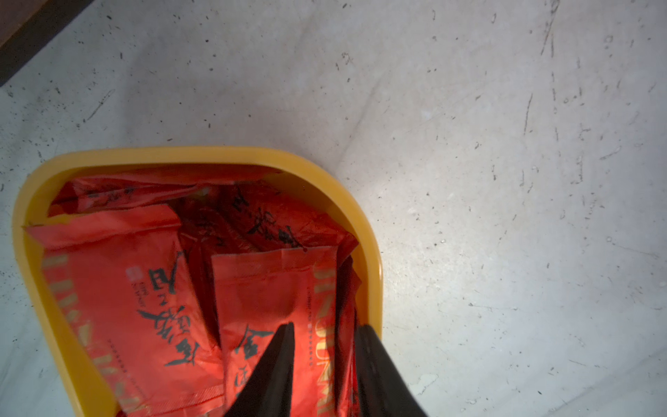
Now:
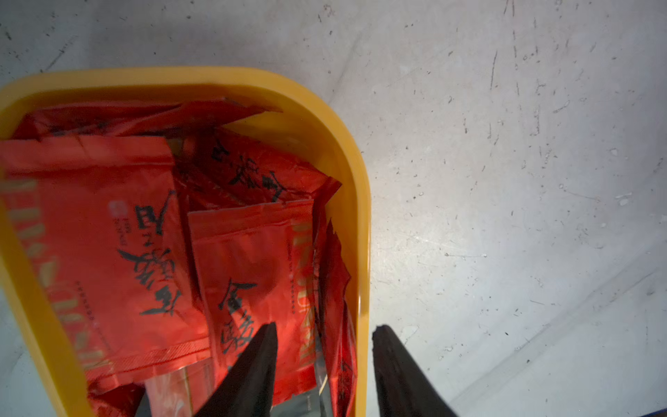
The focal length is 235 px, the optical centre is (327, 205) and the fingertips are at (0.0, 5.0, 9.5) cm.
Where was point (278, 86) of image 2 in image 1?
[281, 163]
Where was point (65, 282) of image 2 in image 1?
[100, 341]
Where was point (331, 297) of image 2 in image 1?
[347, 348]
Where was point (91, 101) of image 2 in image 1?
[117, 173]
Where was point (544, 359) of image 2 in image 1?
out of view
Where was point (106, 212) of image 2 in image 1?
[125, 278]
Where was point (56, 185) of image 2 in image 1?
[83, 257]
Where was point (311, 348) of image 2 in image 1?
[329, 404]
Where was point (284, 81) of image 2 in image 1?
[288, 158]
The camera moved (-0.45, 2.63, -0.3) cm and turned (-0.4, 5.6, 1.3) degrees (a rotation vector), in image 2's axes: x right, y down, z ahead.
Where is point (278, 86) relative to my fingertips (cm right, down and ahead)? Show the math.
In image 1: (281, 163)
Lens distortion: small
Corrected for the turn = (281, 163) rotated by (0.4, -5.6, -1.3) degrees = (256, 162)
Disparity in y = 162 - 86 = 76 px
Pixels from centre = 162 - 205 = -43 px
Depth = (focal length * move down - pixels from centre * move ahead) / disparity = (235 * 2.63 - (-43) * (-0.3)) / 76 = (618.05 - 12.9) / 76 = 605.15 / 76 = 8.0 cm
Right of the camera: about -1.7 cm
Down from the camera: about -3.8 cm
Offset = (right, down, depth) - fingertips = (-1.7, -3.8, 8.0) - (0.0, 5.0, 9.5) = (-1.7, -8.8, -1.5) cm
Between the fingers? no
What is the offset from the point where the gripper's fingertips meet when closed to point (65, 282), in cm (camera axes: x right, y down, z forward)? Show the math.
In image 1: (100, 341)
Lens distortion: small
Corrected for the turn = (100, 341) rotated by (0.4, -5.6, -1.3) degrees = (56, 359)
Disparity in y = 359 - 282 = 77 px
Pixels from centre = 359 - 205 = 154 px
Depth = (focal length * move down - pixels from centre * move ahead) / disparity = (235 * 2.63 - 154 * (-0.3)) / 77 = (618.05 - (-46.2)) / 77 = 664.25 / 77 = 8.6 cm
Right of the camera: about -9.7 cm
Down from the camera: about 2.7 cm
Offset = (right, down, depth) - fingertips = (-9.7, 2.7, 8.6) - (0.0, 5.0, 9.5) = (-9.7, -2.3, -0.9) cm
Between the fingers? no
